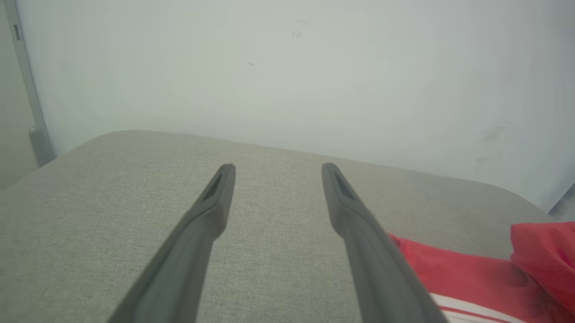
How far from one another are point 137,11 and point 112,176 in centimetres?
44.7

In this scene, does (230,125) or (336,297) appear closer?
(336,297)

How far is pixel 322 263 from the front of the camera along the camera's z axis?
252mm

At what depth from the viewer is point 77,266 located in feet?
0.650

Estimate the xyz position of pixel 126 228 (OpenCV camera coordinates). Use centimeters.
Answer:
(-18.2, 8.5, 24.2)

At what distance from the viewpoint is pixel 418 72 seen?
0.619m

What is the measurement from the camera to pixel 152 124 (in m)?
0.651

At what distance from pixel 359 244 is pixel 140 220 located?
27.6cm

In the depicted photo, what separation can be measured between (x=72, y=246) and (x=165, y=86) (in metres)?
0.496

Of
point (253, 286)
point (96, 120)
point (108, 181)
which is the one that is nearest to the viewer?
point (253, 286)

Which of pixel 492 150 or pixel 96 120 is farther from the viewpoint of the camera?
pixel 492 150

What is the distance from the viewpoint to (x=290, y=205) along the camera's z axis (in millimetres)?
328

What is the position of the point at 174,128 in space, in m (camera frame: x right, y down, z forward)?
(-0.339, -0.075, 0.659)

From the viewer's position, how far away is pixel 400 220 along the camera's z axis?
34.7 centimetres

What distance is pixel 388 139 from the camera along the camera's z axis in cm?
70.7

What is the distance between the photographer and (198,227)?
0.070m

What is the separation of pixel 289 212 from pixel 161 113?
1.741ft

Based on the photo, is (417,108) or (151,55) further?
(417,108)

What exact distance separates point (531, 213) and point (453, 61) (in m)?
0.431

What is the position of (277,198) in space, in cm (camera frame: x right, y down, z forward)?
(-1.5, 6.8, 33.7)

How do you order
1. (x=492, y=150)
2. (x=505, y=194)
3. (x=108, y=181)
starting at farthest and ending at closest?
(x=492, y=150)
(x=505, y=194)
(x=108, y=181)

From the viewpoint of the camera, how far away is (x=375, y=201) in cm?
37.9

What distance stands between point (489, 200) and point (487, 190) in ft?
0.215
